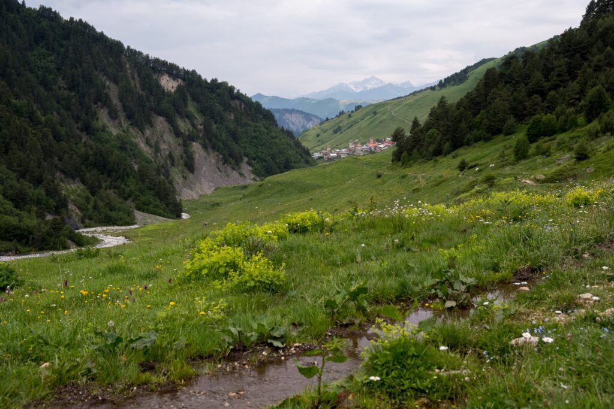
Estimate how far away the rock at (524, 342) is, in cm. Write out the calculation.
Endpoints: (510, 342), (538, 341)
Actual span ≈ 31.9 cm
Span in pixels = sqrt((538 - 510)^2 + (342 - 341)^2) = 28 px
Focal length ≈ 400 px
Distance = focal length * actual span / span in pixels = 400 * 31.9 / 28 = 455.7 cm
